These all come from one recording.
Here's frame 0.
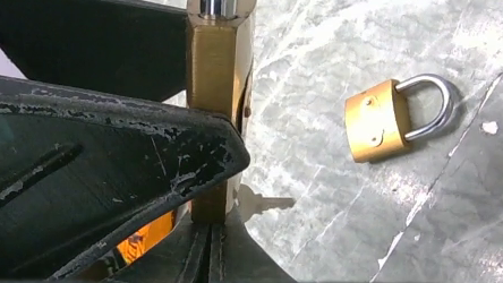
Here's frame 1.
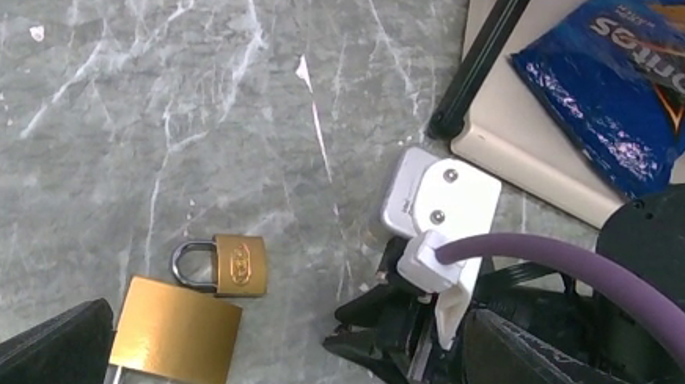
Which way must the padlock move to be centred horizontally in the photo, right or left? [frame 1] Right
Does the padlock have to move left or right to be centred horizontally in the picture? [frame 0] Left
